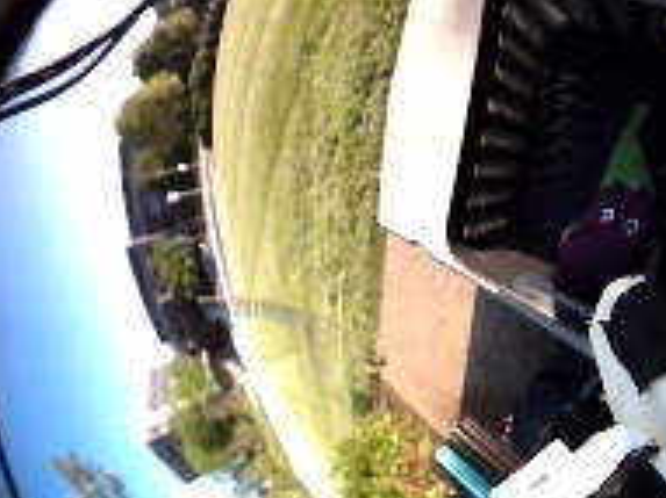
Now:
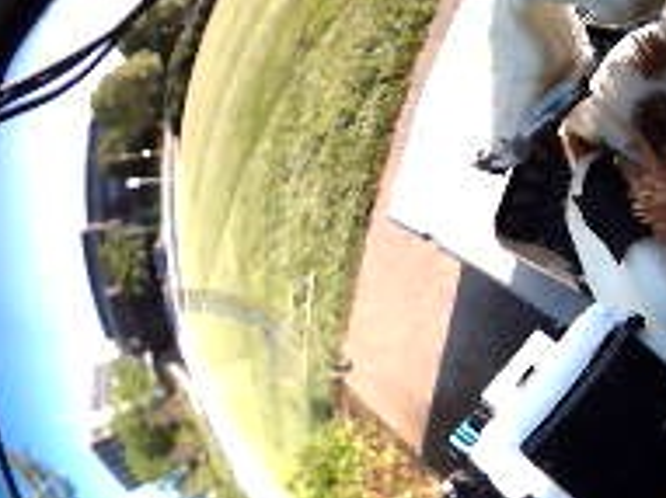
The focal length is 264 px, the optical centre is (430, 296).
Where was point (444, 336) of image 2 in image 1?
[468, 333]
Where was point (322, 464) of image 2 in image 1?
[359, 457]
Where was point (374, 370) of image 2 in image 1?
[406, 366]
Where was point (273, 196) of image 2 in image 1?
[301, 201]
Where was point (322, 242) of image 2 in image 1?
[347, 242]
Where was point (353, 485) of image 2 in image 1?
[388, 477]
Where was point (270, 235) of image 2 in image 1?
[301, 238]
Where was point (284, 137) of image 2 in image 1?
[302, 143]
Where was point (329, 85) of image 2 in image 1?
[334, 87]
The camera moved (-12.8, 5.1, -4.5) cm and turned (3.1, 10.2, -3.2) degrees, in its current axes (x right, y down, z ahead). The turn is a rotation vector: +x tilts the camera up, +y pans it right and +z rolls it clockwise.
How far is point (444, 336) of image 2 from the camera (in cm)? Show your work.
In image 1: (468, 333)
Lens distortion: small
Without the rotation = (468, 333) rotated by (-3.1, -10.2, 3.2) degrees = (418, 348)
Parallax in x = 418 - 444 = -26 px
Pixels from centre = 418 - 430 = -12 px
Depth = (focal length · move right - pixels from centre · move ahead) / parallax = (264 · (-12.8) - (-12) · (-4.5)) / (-26) = (-3379.2 - 54) / (-26) = -3433.2 / (-26) = 132.0 cm
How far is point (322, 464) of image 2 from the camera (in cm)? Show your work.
In image 1: (359, 457)
Lens distortion: too large to triangulate
Estimated depth ≈ 165.2 cm
